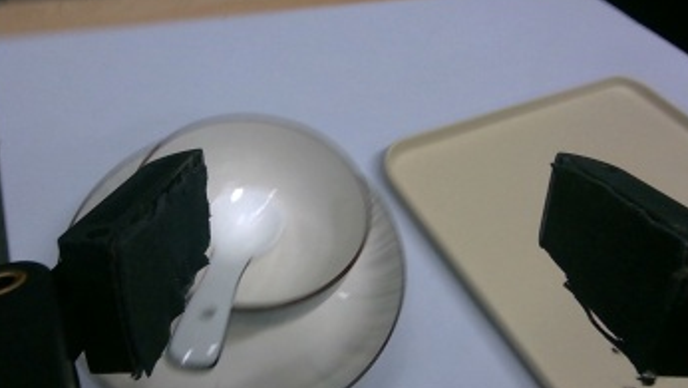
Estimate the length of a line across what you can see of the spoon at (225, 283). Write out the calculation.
Real size ≈ 10.0 cm
Opposite edges: (201, 366), (254, 190)
Apparent size = sqrt((254 - 201)^2 + (366 - 190)^2) = 184 px
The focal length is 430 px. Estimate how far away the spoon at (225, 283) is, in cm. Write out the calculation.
Distance from the camera = focal length * real size / apparent size = 430 * 10.0 / 184 = 23.4 cm
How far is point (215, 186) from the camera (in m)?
0.245
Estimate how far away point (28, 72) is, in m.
0.321
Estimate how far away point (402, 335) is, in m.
0.245
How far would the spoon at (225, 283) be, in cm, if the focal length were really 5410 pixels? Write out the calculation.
Distance from the camera = focal length * real size / apparent size = 5410 * 10.0 / 184 = 294.0 cm
